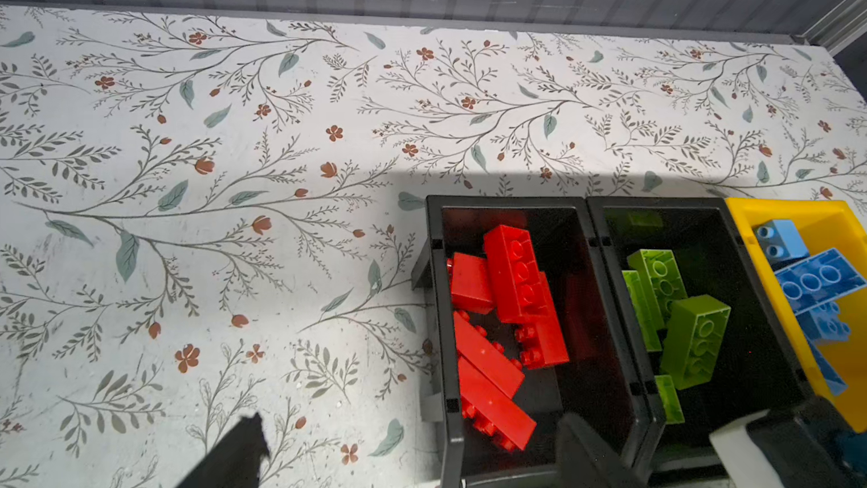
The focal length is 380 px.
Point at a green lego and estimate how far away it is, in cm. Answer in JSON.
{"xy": [698, 322], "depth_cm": 28.3}
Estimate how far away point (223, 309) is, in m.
0.286
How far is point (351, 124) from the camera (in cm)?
37.4
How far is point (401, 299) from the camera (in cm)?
31.0
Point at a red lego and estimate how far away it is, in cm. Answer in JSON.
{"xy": [504, 422], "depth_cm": 25.1}
